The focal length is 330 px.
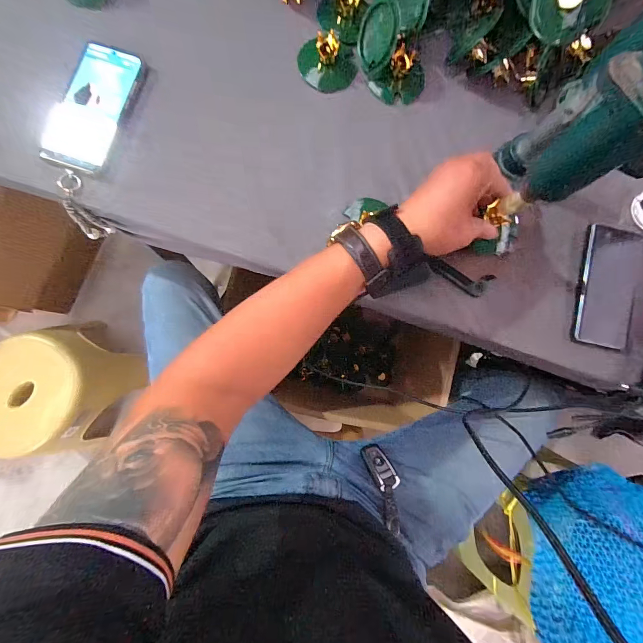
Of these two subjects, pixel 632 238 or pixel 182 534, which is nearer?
pixel 182 534

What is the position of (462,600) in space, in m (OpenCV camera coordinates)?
(0.394, 0.777, 0.925)

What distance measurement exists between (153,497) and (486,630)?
1146 mm

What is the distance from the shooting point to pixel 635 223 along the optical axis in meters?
0.466

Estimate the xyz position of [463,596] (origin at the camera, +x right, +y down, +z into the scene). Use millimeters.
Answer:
(398, 769, 927)

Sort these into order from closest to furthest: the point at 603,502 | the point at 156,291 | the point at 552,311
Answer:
the point at 552,311 < the point at 156,291 < the point at 603,502

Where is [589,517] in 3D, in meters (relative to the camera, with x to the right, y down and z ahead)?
(0.528, 0.386, 0.653)

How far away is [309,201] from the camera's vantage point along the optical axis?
0.431 meters

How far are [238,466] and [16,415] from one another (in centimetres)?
72.4

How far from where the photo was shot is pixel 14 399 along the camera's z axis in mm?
822

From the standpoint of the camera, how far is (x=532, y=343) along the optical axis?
17.21 inches

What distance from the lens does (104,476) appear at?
0.187m

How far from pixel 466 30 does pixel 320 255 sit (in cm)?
39.4

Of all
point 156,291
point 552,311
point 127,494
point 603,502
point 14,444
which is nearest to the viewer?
point 127,494

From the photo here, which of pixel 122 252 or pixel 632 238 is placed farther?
pixel 122 252

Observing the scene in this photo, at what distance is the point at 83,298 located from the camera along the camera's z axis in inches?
46.49

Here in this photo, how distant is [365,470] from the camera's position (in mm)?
527

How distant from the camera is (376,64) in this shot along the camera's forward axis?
43.5 cm

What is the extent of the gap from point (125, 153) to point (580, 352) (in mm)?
639

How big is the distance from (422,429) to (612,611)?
0.504 metres

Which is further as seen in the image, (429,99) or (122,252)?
(122,252)

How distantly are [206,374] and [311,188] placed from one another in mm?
284

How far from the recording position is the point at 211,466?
0.241 meters
